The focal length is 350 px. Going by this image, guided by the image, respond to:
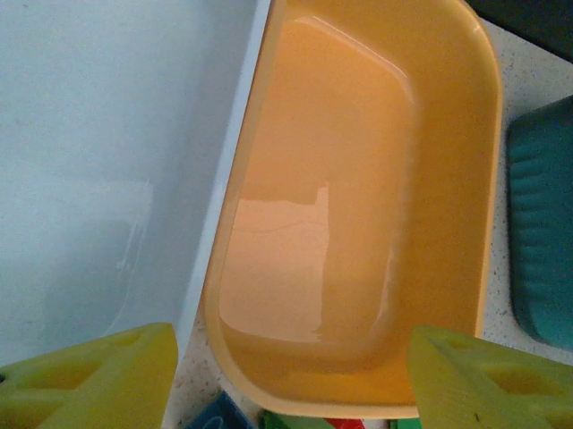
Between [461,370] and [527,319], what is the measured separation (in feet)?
0.937

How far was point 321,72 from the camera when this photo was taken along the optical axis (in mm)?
239

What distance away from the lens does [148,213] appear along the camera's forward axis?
177mm

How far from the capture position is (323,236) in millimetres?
228

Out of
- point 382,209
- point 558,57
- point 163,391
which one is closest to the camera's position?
point 163,391

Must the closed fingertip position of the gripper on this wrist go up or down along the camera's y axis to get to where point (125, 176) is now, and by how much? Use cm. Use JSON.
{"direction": "up", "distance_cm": 5.3}

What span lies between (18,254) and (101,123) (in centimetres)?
7.1

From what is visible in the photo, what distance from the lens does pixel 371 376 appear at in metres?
0.207

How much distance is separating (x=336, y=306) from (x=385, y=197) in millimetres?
87

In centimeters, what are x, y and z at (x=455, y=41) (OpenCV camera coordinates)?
(11.0, -11.3, 22.5)

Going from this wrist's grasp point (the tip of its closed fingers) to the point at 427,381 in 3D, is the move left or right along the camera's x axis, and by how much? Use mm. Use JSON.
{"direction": "right", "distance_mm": 32}

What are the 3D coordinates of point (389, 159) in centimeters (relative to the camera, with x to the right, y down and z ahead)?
(7.7, -4.1, 26.0)

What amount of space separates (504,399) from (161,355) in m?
0.072

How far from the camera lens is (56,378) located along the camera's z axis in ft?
0.226

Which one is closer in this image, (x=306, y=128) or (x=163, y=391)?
(x=163, y=391)

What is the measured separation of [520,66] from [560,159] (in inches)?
5.75

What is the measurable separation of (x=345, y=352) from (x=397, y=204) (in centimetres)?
11.3

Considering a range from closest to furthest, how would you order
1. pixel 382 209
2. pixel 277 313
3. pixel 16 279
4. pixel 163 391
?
pixel 163 391 < pixel 16 279 < pixel 277 313 < pixel 382 209

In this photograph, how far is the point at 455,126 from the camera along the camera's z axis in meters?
0.261

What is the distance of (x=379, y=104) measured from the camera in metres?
0.258

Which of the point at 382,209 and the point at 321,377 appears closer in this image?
the point at 321,377

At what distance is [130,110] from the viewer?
17.7cm

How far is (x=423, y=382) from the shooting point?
83 millimetres

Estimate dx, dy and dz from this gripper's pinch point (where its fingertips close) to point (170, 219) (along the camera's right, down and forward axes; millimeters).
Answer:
(-62, -31, 89)

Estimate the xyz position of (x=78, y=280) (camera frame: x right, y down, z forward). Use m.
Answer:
(-0.097, 0.031, 0.162)

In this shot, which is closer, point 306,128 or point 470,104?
point 306,128

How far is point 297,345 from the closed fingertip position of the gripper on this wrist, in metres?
0.127
